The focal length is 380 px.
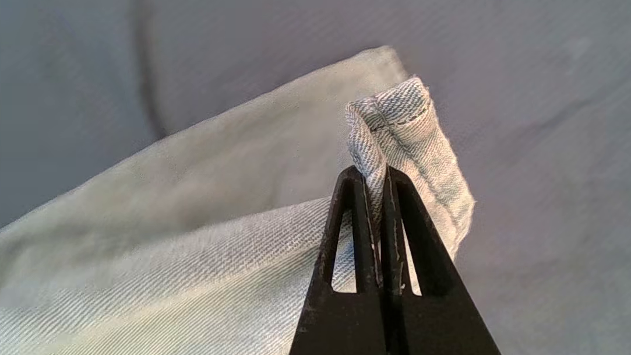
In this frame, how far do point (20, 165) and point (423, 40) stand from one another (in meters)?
0.36

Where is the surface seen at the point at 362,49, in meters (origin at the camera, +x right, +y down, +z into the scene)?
(0.041, -0.110, 0.323)

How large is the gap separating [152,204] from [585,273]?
383 mm

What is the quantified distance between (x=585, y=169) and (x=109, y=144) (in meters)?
0.42

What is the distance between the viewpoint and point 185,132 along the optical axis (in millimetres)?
321

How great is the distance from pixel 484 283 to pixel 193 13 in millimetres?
356

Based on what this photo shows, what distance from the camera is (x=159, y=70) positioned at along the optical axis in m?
0.34

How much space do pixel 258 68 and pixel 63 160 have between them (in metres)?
0.18

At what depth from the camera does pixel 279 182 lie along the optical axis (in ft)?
1.04

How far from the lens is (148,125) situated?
0.33 metres

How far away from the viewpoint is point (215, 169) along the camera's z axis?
0.32 m

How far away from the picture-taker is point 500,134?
1.056 ft

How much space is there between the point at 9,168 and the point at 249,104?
0.21m

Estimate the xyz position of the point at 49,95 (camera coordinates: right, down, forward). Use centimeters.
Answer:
(-22.9, -7.1, 33.7)

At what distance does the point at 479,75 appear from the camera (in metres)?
0.31

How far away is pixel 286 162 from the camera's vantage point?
31.7 centimetres

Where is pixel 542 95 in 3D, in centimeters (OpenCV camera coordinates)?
(19.4, -7.0, 30.9)

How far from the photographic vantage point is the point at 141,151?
1.071 feet
